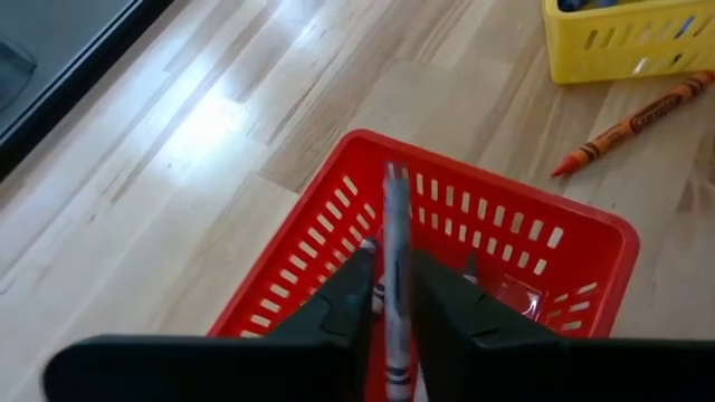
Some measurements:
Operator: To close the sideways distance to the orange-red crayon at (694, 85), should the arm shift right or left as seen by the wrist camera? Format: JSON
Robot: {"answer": "right"}
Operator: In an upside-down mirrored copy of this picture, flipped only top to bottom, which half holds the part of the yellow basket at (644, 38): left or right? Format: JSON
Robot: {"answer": "right"}
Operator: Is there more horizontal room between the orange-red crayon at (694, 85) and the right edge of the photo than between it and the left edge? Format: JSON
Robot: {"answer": "no"}
